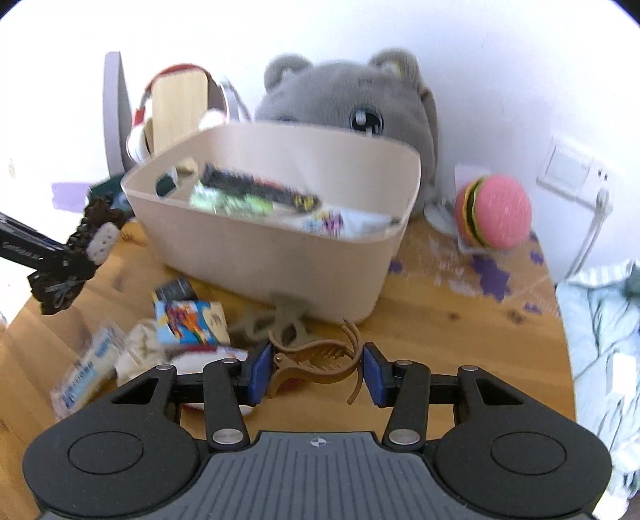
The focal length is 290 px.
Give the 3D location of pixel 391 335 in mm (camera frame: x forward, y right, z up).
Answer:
(289, 75, -56)

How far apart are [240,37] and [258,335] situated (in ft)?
1.48

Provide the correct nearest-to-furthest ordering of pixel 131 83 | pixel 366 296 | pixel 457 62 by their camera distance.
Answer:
pixel 366 296 < pixel 457 62 < pixel 131 83

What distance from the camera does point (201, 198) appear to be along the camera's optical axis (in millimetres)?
329

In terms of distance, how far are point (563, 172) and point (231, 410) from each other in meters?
0.53

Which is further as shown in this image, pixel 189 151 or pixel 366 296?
pixel 189 151

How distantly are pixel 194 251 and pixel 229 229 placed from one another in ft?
0.24

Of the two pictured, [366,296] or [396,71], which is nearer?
[366,296]

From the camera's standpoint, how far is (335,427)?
229 millimetres

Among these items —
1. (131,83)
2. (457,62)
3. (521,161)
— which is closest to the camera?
(457,62)

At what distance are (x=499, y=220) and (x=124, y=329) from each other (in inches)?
17.49

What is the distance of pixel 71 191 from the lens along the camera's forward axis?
58.4cm

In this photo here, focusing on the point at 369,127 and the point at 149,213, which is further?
the point at 369,127

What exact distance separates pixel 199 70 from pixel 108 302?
0.39m

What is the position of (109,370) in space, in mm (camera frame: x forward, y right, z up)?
(229, -199, -87)

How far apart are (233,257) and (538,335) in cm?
34.9

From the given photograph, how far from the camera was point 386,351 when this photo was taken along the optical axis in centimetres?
27.8

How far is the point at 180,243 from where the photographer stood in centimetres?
27.8

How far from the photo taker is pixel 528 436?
4.8 cm

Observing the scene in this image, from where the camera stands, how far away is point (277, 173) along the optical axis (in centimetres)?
41.0

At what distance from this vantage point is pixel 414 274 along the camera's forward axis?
346 millimetres

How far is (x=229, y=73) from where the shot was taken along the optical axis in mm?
402

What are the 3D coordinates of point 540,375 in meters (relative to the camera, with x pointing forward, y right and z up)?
(0.246, 0.245, -0.104)
